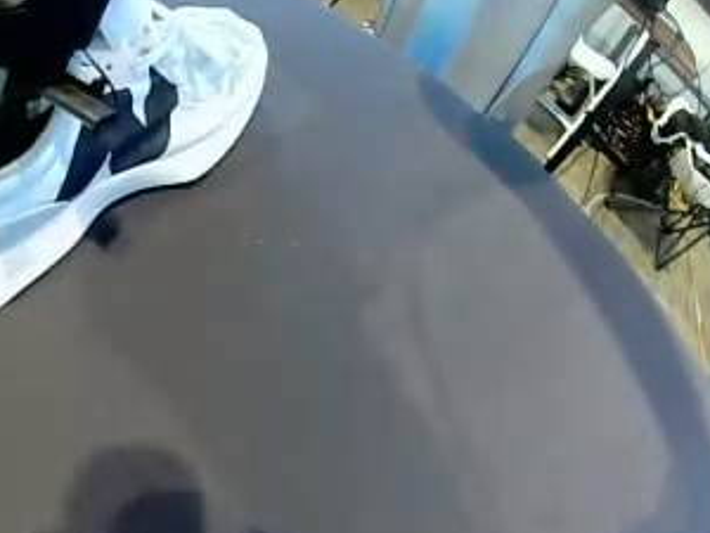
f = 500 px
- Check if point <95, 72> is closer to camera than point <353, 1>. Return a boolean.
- True
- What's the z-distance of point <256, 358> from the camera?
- Estimated at 27.3 centimetres.
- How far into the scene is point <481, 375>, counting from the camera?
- Roughly 32.4 centimetres.
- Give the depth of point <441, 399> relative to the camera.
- I'd say 30.4 centimetres.
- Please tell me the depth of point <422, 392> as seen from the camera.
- That's 30.1 centimetres.
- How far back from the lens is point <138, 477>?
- Looks like 21.7 centimetres.
